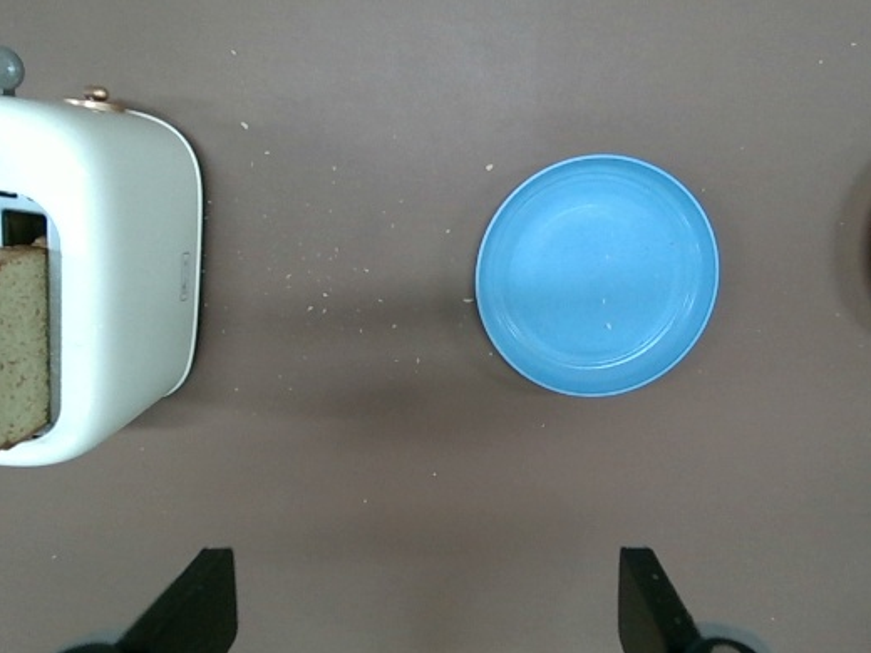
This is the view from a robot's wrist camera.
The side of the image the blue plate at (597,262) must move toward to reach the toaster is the left.
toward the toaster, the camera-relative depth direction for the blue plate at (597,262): closer
